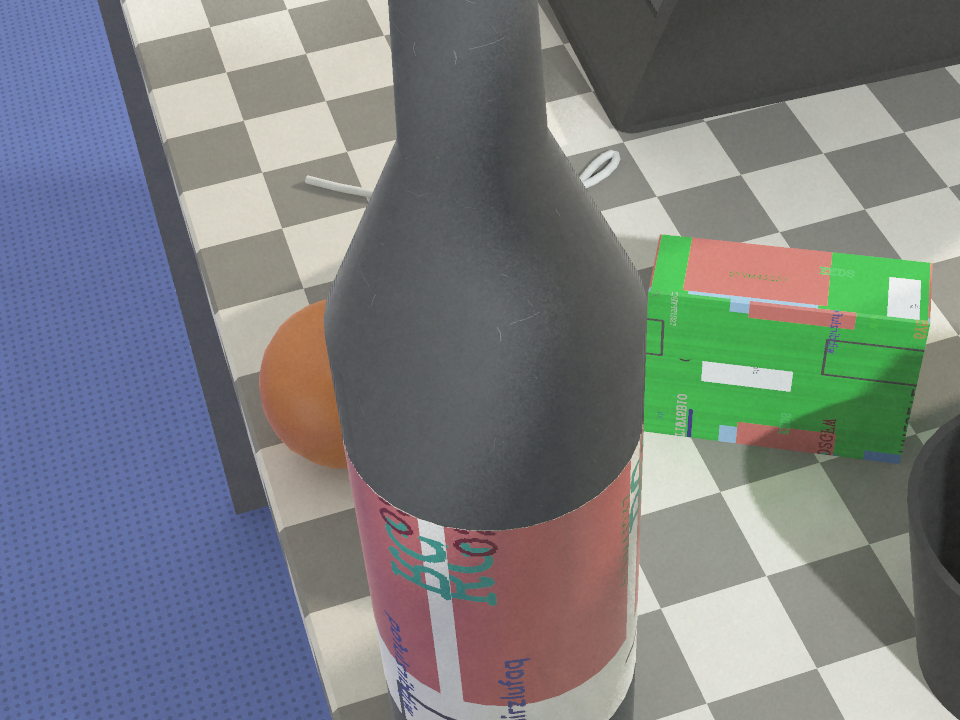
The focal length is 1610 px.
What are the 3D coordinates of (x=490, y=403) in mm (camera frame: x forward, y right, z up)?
(348, 2, -9)

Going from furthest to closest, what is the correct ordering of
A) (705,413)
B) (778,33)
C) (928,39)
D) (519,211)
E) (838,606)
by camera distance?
(928,39)
(778,33)
(705,413)
(838,606)
(519,211)

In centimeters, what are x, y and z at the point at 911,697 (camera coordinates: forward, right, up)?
(51.1, 13.7, -10.7)

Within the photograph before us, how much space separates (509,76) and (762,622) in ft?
0.906

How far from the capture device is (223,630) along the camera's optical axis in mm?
1380

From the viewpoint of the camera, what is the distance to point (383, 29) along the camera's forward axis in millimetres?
770

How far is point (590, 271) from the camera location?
1.147 ft

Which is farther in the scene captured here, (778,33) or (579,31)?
(579,31)

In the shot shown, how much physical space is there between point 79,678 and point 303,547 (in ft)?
2.828

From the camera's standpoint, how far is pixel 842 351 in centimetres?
53.8

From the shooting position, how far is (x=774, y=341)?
0.542 meters

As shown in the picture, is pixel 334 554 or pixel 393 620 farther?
pixel 334 554

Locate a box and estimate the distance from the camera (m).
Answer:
(784, 346), 0.542 m

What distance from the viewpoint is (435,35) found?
0.304 meters

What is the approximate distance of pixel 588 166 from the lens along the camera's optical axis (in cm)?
68.9

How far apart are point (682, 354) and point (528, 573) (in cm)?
18.2

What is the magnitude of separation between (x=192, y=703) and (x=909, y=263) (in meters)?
0.936

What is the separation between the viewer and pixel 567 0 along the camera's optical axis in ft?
2.484
